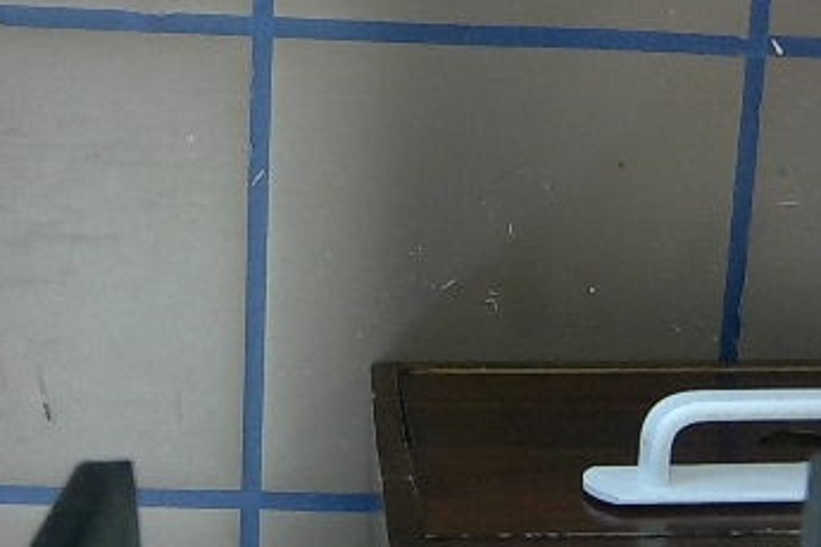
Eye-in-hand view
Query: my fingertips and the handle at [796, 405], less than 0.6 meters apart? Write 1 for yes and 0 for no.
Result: 1
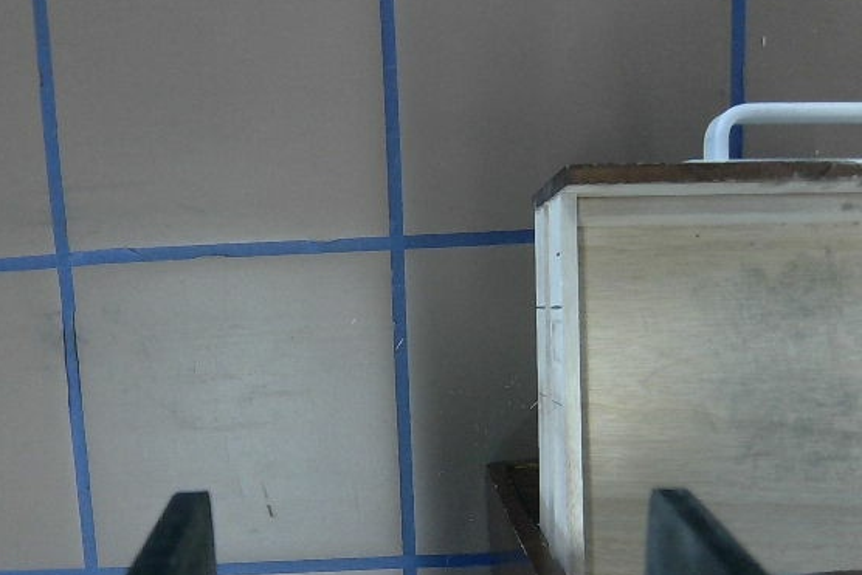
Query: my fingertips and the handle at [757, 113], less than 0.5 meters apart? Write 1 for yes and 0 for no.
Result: 1
